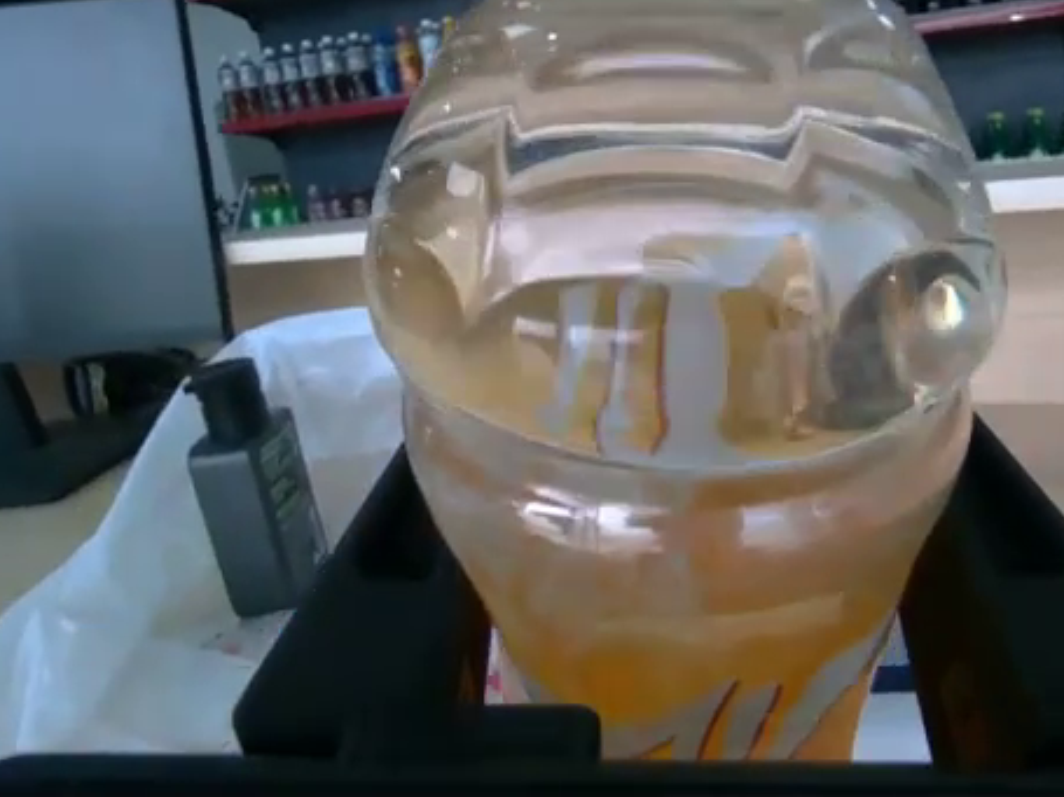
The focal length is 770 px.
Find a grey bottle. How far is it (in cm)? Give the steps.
Location: (256, 499)
Endpoints: (197, 500), (305, 471)
Size in pixels = √((305 - 197)² + (500 - 471)²) = 112 px
Actual size ≈ 5.7 cm
Depth = focal length · actual size / size in pixels = 770 · 5.7 / 112 = 39.2 cm
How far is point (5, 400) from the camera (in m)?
0.716
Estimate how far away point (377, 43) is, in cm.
191.0
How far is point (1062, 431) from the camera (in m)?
0.505
